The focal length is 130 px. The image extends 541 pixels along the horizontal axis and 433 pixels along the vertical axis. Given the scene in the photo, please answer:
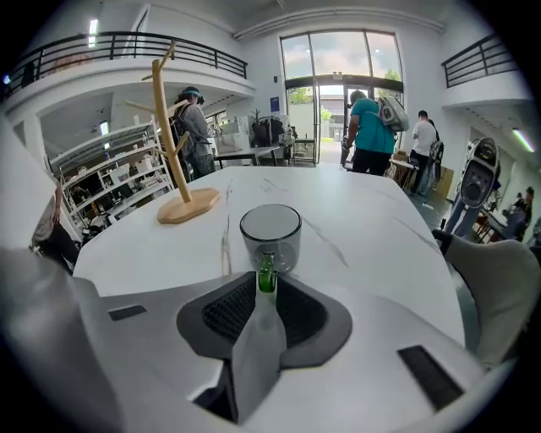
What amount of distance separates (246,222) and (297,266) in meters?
0.074

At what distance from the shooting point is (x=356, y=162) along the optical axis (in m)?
1.313

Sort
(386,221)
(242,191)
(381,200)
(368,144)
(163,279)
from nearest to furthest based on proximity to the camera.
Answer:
(163,279) → (386,221) → (381,200) → (242,191) → (368,144)

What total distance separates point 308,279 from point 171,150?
0.326m

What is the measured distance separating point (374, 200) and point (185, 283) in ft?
1.179

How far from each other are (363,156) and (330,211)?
1533 mm

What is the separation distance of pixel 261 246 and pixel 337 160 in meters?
4.378

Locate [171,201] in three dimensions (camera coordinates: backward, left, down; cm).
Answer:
(-30.3, 26.8, -2.9)

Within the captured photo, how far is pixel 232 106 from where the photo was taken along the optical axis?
12.208 ft

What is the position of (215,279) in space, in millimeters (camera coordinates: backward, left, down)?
(-127, 59, 75)

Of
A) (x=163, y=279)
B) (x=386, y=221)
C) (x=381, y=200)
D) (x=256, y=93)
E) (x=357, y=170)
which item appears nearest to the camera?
(x=163, y=279)

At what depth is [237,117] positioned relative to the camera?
12.036ft

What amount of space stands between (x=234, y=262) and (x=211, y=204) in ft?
0.548

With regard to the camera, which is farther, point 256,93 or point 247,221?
point 256,93

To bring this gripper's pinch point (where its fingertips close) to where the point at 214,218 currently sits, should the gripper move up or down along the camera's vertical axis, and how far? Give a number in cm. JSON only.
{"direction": "up", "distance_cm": 4.1}

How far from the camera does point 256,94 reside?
10.657 ft

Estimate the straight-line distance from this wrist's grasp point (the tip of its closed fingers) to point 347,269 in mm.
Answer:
94

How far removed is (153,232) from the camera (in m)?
0.208

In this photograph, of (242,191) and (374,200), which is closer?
(374,200)

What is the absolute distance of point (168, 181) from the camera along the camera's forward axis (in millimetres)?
2328

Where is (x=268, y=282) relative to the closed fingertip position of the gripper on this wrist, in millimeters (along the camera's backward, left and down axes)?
(9, -7, 5)

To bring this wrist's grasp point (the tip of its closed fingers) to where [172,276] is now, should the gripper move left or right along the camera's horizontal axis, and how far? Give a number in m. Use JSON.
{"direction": "left", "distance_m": 0.112}

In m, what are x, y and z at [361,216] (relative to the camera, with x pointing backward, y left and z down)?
(-0.191, -0.160, 0.008)

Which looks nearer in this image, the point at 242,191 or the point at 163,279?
the point at 163,279

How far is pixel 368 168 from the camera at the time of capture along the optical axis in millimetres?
1257

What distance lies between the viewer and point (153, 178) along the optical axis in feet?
7.109

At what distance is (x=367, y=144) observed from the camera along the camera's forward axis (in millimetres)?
1103
